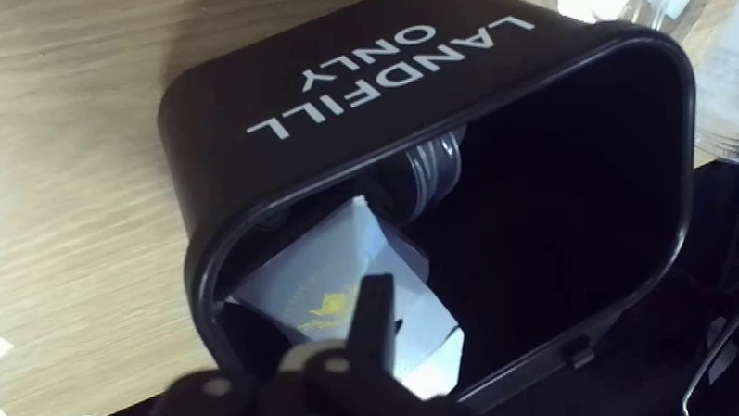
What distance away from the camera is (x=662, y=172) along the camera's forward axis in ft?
0.851

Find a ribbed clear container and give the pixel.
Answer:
(434, 165)

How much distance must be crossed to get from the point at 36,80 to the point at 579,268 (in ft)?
0.821

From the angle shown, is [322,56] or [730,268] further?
[730,268]

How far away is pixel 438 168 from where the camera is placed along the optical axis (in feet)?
0.962

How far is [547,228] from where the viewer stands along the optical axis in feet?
1.072

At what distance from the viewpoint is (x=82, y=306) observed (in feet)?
1.222

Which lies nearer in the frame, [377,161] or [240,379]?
[240,379]

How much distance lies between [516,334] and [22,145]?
233mm

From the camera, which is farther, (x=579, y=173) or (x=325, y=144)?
(x=579, y=173)

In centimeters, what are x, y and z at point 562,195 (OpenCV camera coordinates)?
(9.5, -0.6, 32.7)

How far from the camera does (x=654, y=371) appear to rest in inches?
74.43

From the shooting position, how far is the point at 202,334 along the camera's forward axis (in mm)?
206

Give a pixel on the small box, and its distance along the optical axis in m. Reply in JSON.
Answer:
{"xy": [313, 268], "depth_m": 0.241}

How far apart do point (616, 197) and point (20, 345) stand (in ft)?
1.001

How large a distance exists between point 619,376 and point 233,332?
6.242 ft

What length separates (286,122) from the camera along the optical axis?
0.231 metres

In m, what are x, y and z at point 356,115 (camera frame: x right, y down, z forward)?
(-0.004, -0.030, 0.222)

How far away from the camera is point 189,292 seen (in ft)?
0.651
